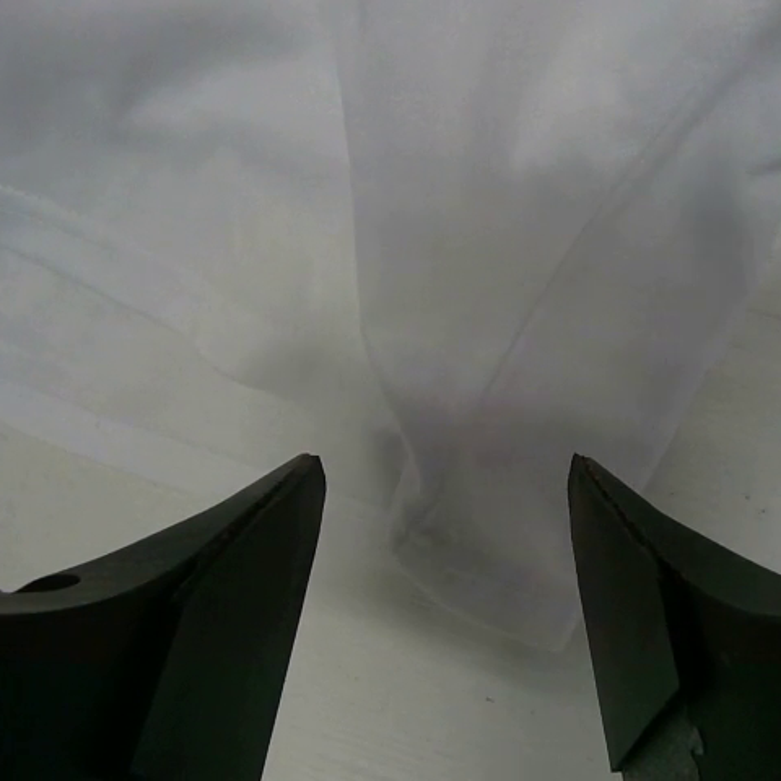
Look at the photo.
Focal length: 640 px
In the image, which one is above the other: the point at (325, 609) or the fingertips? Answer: the fingertips
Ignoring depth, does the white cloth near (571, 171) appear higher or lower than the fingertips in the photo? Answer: higher
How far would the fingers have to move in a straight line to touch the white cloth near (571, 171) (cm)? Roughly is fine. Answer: 8
